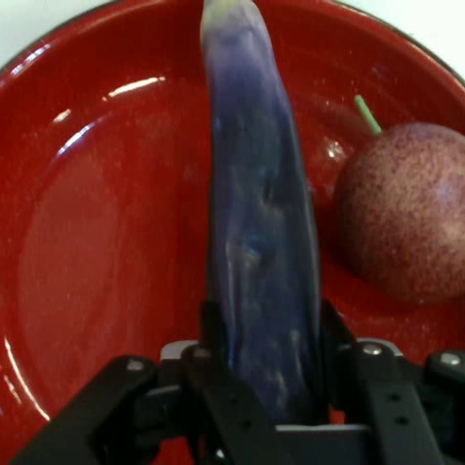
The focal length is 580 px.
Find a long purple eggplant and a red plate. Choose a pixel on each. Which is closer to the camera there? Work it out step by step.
Long purple eggplant: at (260, 214), depth ≈ 17.6 cm
Red plate: at (43, 243), depth ≈ 25.9 cm
Comparison: 17.6 < 25.9
Answer: long purple eggplant
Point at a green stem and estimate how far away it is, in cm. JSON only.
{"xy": [368, 114], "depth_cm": 22.7}
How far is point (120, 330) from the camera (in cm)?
24.6
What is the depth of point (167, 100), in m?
0.28
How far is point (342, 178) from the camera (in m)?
0.23
